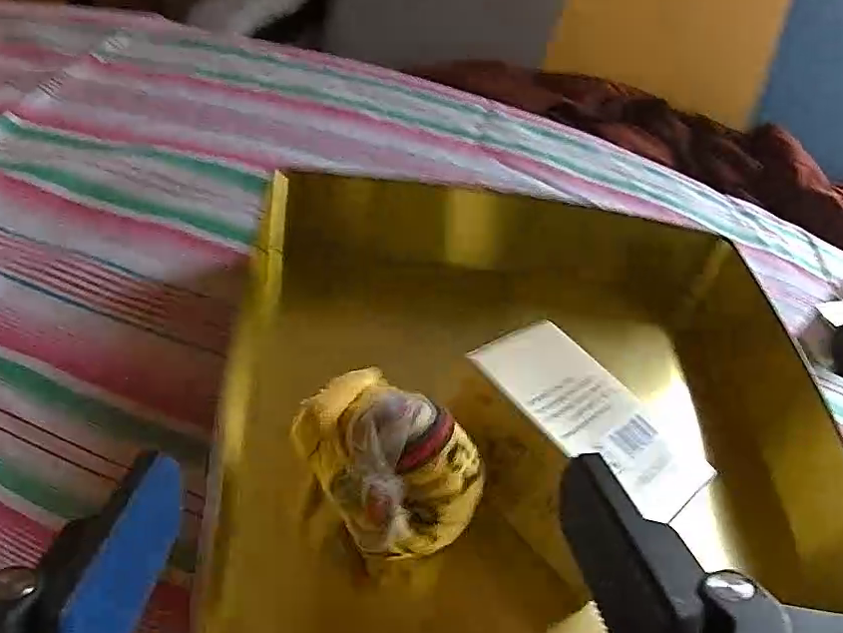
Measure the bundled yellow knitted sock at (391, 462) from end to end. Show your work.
True span ~ 6.9 cm
Edge pixels: (333, 378), (449, 546)
Apparent span = sqrt((449 - 333)**2 + (546 - 378)**2) = 204 px
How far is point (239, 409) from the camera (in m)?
0.218
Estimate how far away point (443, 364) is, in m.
0.288
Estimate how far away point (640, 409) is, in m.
0.216
